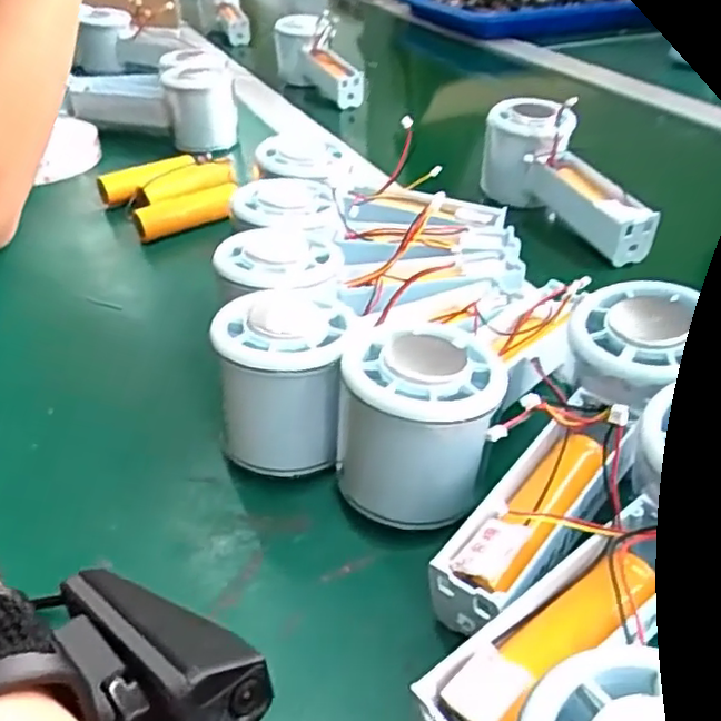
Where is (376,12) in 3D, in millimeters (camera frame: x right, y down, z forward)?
(25, -529, 1123)

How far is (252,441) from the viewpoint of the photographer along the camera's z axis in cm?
28.8

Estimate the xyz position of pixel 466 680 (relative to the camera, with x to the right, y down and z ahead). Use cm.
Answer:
(2.8, 8.4, 19.4)

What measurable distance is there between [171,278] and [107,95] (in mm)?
294

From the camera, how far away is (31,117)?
0.437 meters

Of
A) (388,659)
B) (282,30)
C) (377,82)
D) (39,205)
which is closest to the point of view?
(388,659)

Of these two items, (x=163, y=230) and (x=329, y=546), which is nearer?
(x=329, y=546)

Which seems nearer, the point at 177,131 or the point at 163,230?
the point at 163,230

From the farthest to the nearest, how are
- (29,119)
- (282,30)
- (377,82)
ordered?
(377,82) > (282,30) > (29,119)

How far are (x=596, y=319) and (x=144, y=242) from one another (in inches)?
12.30

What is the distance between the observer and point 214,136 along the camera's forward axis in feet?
2.117

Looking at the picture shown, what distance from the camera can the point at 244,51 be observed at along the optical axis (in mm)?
945

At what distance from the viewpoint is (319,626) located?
9.71 inches

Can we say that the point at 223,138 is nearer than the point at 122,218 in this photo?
No

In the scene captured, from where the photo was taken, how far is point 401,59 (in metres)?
1.103

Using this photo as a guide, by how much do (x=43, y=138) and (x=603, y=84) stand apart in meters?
0.581

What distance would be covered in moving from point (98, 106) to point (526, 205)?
38.4 cm

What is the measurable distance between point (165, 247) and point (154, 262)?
0.078 ft

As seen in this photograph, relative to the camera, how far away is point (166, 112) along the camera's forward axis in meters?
0.630

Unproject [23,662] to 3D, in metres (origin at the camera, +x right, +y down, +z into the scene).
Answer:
(-0.072, 0.065, 0.158)

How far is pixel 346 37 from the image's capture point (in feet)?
4.269

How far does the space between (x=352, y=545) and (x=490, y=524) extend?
0.059 meters

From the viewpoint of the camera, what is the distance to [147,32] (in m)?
0.841
